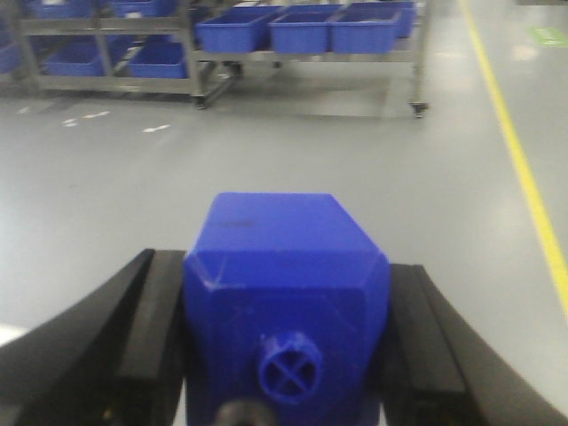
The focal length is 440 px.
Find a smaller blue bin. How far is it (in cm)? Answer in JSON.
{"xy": [296, 33], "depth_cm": 251.4}
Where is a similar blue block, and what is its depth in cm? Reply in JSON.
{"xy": [287, 283], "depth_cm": 8.4}
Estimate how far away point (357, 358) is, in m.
0.09
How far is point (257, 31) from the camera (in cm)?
270.5
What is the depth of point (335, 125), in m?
2.61
